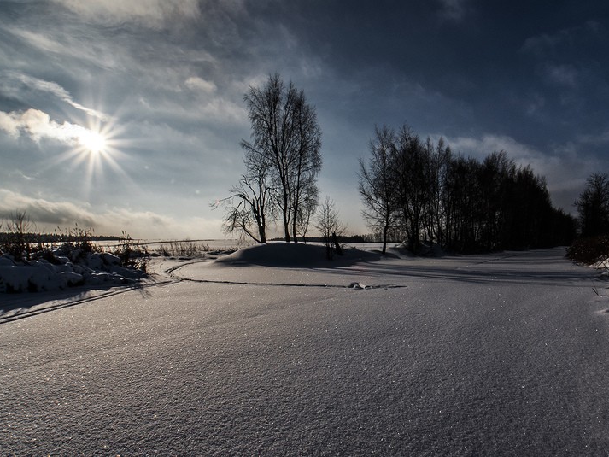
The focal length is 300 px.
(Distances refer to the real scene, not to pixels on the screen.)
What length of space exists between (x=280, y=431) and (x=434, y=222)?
2431 cm

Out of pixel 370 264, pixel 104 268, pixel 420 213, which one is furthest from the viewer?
pixel 420 213

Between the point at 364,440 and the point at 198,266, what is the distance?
27.2 feet

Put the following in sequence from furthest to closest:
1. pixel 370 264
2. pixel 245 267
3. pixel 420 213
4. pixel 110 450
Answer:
pixel 420 213
pixel 370 264
pixel 245 267
pixel 110 450

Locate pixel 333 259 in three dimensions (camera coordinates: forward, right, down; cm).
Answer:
(1102, 105, 114)

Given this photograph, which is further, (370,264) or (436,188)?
(436,188)

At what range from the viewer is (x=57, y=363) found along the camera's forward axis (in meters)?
1.52

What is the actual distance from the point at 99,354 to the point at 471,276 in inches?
243

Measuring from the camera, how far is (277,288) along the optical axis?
433 centimetres

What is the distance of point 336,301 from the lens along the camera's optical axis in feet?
10.3

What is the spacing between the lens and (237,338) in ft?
6.26

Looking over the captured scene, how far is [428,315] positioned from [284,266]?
7109mm

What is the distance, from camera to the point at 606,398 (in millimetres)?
1191

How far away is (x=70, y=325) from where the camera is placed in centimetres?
229

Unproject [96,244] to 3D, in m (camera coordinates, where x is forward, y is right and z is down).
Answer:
(7.57, -5.53, 0.43)

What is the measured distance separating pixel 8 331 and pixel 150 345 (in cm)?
135

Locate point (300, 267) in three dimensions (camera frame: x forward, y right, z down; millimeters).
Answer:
(9191, -152, 1223)

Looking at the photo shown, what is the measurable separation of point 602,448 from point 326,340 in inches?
47.6

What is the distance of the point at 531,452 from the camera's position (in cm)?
91

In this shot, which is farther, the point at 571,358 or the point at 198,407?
the point at 571,358

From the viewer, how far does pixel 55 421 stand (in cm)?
100

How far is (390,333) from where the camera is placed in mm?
1998

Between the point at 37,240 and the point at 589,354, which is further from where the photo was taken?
the point at 37,240
